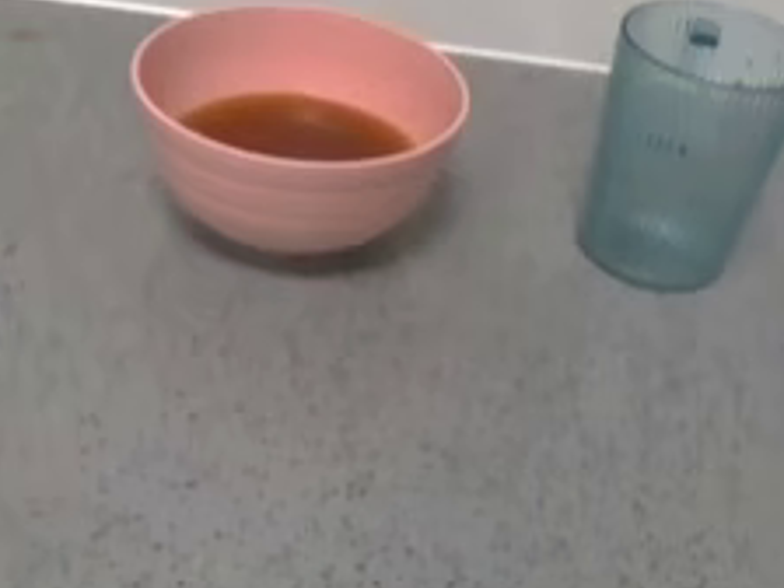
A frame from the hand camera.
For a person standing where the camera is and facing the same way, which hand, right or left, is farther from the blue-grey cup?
left

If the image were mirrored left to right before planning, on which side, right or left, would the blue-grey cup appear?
left

